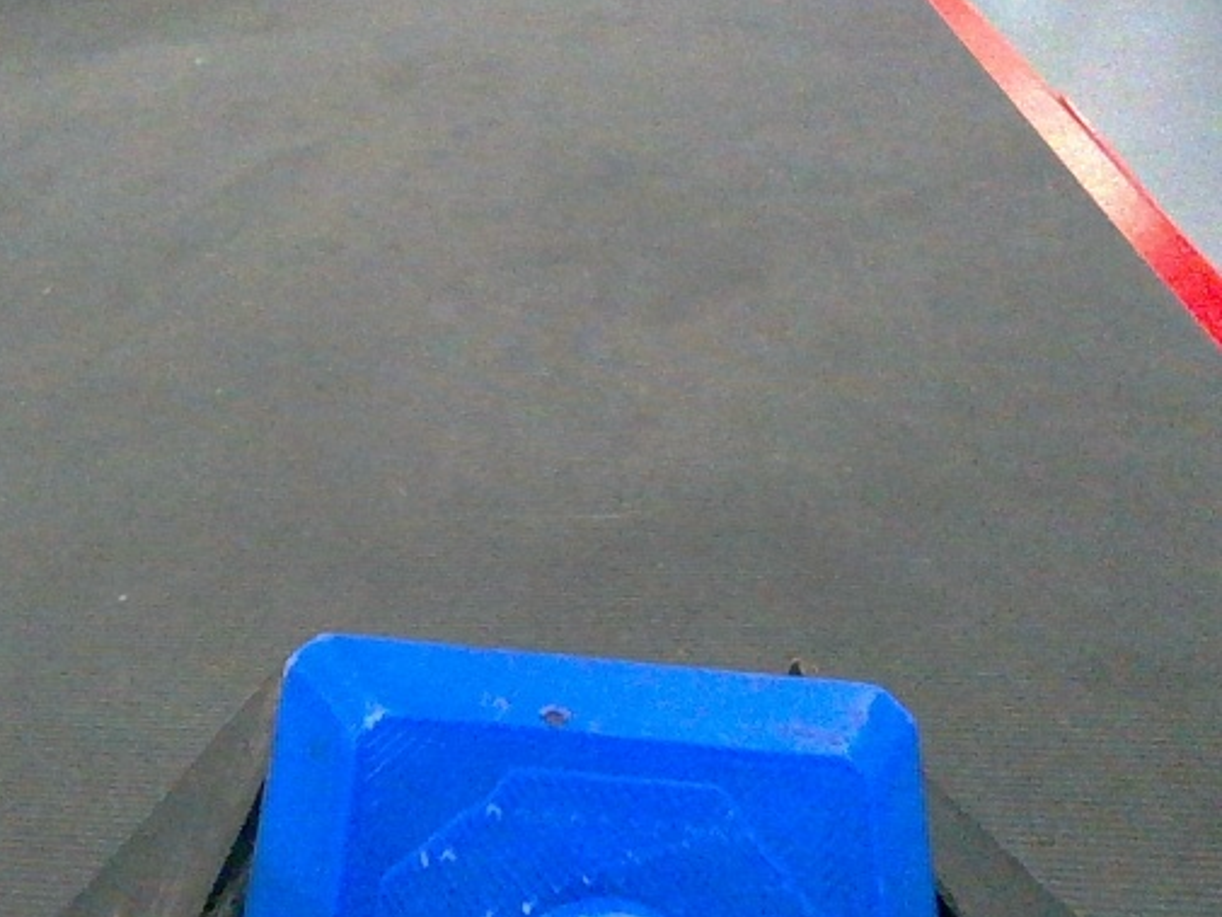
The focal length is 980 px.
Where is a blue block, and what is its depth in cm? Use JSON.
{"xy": [499, 826], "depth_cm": 6.4}
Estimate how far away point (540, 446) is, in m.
0.431
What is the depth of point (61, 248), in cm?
65.0
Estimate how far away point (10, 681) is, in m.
0.366
